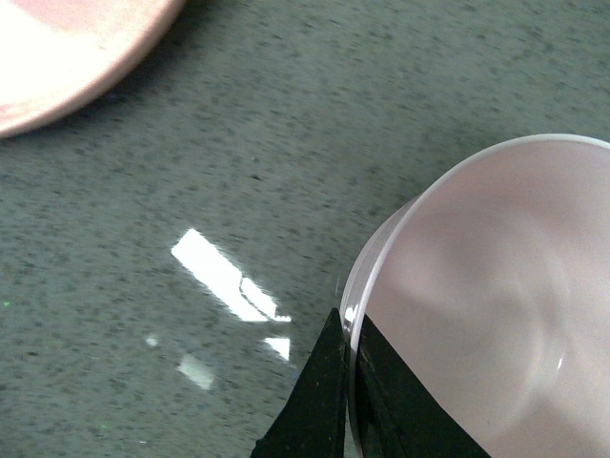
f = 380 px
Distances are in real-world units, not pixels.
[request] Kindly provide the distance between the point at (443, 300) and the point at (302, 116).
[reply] 0.094 meters
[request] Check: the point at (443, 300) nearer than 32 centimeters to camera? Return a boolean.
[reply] True
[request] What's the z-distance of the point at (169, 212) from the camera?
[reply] 0.160 meters
